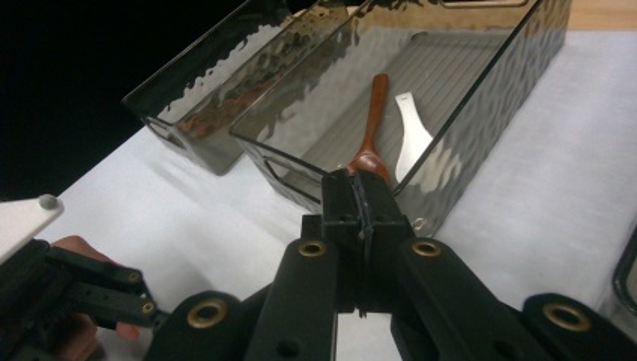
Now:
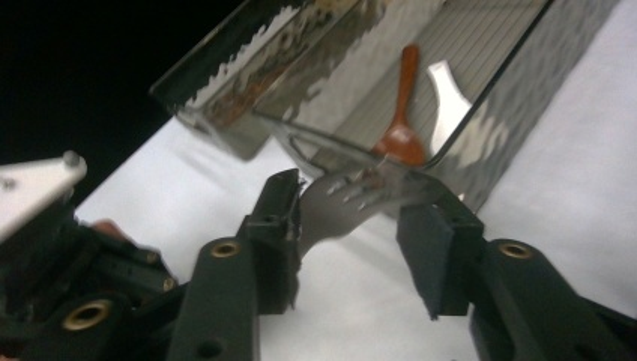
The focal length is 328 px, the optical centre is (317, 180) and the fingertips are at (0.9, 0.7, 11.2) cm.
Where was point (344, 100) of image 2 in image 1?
[317, 122]
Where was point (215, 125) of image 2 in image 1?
[189, 138]
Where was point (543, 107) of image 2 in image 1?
[492, 143]
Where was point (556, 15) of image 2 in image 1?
[504, 64]
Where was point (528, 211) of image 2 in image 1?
[476, 236]
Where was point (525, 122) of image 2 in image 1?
[477, 156]
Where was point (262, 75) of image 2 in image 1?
[238, 92]
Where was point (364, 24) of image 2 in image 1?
[339, 52]
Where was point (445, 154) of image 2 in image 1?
[408, 182]
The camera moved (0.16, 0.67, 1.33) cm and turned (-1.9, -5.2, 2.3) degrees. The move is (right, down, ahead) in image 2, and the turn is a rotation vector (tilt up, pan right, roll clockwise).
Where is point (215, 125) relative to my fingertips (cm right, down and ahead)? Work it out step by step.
In image 1: (189, 138)
Lens distortion: small
Corrected for the turn = (189, 138) rotated by (1.9, 5.2, -2.3) degrees = (220, 133)
Disparity in y = 133 - 125 = 8 px, too small to triangulate
Estimated depth ~ 30.4 cm
Right of the camera = (x - centre x) * depth / focal length = (215 - 317) * 30.4 / 328 = -9.5 cm
Down from the camera = (y - centre y) * depth / focal length = (125 - 180) * 30.4 / 328 = -5.1 cm
From the fingertips = (right, down, depth) - fingertips = (-9.5, -5.1, 30.4) - (0.9, 0.7, 11.2) = (-10.4, -5.8, 19.2) cm
Between the fingers? no
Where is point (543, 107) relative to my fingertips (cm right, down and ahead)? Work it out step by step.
In image 1: (492, 143)
Lens distortion: small, but the point shifts too little to triangulate reliably
Estimated depth ~ 21.0 cm
Right of the camera = (x - centre x) * depth / focal length = (543 - 317) * 21.0 / 328 = 14.5 cm
Down from the camera = (y - centre y) * depth / focal length = (107 - 180) * 21.0 / 328 = -4.7 cm
From the fingertips = (right, down, depth) - fingertips = (14.5, -4.7, 21.0) - (0.9, 0.7, 11.2) = (13.6, -5.4, 9.8) cm
Between the fingers? no
